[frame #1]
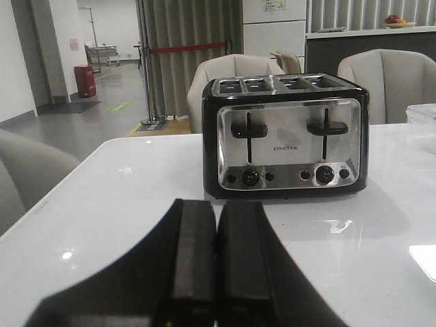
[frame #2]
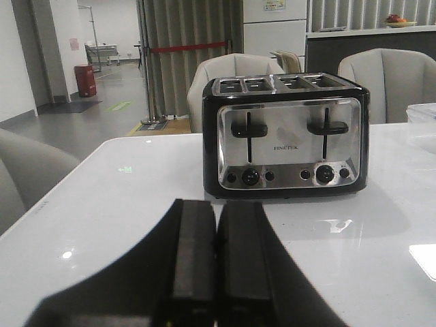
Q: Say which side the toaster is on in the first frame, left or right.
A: Right.
